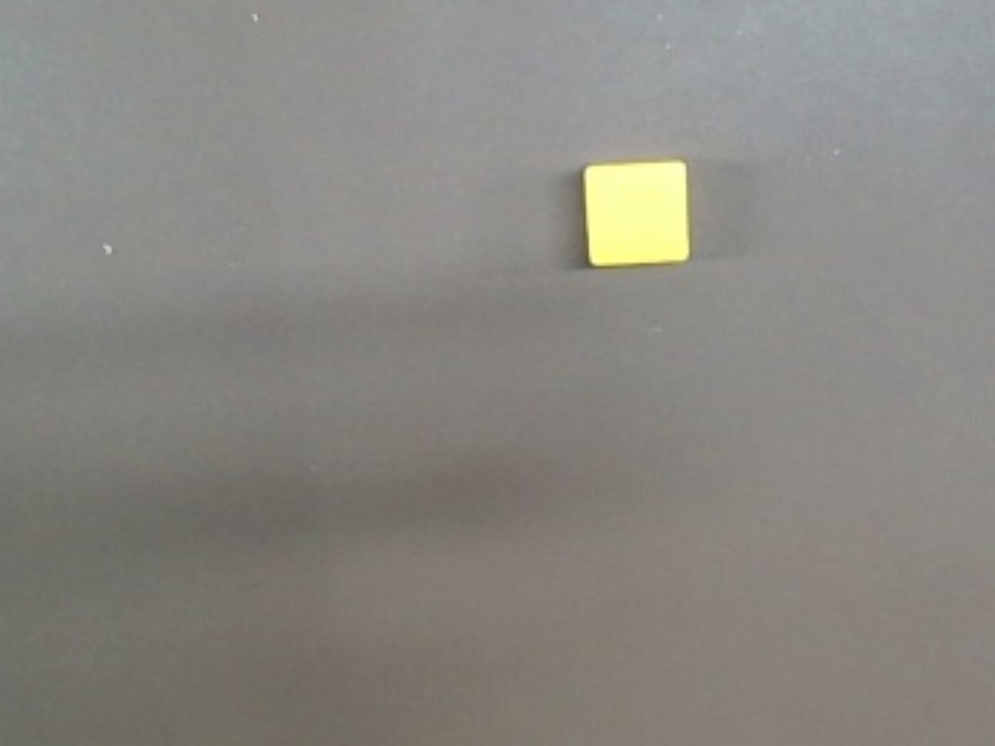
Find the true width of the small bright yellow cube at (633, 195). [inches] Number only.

2.1

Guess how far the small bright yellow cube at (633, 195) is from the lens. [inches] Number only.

22.2

